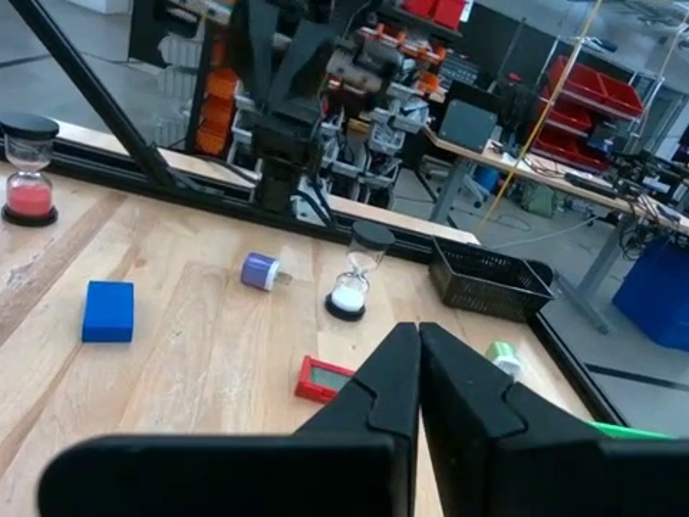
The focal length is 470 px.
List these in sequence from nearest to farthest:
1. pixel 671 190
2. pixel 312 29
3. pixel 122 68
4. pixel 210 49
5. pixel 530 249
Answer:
pixel 312 29 < pixel 210 49 < pixel 530 249 < pixel 122 68 < pixel 671 190

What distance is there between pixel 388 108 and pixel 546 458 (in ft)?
7.178

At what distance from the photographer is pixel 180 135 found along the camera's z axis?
2.563 metres

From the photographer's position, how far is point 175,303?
0.436m

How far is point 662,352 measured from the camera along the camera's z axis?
2707 millimetres

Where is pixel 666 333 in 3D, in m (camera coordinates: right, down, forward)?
(2.000, 0.467, 2.744)

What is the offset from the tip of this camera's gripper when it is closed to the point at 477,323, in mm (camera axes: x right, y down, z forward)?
(151, 63, 469)

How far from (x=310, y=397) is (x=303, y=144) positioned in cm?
32.2

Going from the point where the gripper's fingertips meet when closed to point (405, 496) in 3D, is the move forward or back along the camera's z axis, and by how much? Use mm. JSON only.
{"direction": "back", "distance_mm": 70}

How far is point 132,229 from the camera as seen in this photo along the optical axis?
52.6 centimetres

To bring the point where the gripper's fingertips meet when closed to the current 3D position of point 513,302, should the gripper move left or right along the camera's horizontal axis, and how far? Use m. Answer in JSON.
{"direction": "right", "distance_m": 0.203}

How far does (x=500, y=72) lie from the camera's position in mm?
4330

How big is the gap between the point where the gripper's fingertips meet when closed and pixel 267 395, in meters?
0.290

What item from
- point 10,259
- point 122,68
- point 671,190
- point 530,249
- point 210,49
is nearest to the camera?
point 10,259

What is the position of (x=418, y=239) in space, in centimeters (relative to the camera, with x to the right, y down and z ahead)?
(11.3, -2.9, 70.1)

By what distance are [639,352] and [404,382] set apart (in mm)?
3116

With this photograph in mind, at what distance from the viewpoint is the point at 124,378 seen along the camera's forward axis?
34.5 cm

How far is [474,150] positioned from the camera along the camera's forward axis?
2.154 metres

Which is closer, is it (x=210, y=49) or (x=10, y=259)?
(x=10, y=259)

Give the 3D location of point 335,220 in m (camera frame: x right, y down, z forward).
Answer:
(-0.012, -0.054, 0.666)

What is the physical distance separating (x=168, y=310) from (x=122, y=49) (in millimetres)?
4356

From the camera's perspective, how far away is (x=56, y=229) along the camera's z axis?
48.2 centimetres

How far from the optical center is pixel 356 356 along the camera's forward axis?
17.65 inches

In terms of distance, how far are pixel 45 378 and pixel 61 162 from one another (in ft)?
1.128

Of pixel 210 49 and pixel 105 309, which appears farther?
pixel 210 49

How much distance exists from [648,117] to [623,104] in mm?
517

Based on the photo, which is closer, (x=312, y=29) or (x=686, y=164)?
(x=312, y=29)
